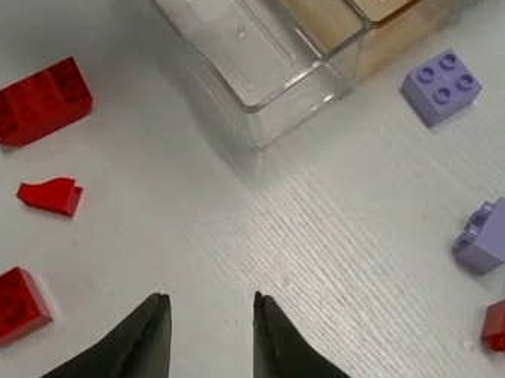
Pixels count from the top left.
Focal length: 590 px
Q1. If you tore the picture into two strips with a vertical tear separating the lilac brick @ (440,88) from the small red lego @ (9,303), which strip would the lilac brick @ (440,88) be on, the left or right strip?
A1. Right.

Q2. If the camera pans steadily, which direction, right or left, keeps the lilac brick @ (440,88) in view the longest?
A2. Right.

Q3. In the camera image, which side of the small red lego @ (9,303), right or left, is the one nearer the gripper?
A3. Right.

